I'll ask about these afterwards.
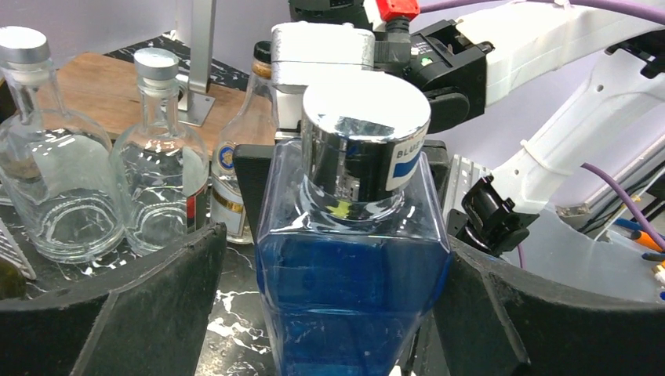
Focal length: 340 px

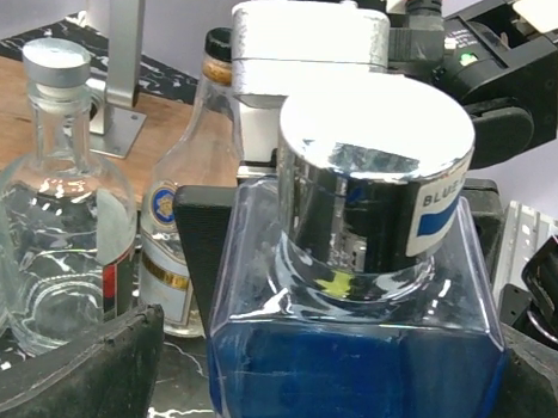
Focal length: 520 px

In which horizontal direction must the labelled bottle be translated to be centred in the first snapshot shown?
right

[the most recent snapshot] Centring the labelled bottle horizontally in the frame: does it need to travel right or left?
right

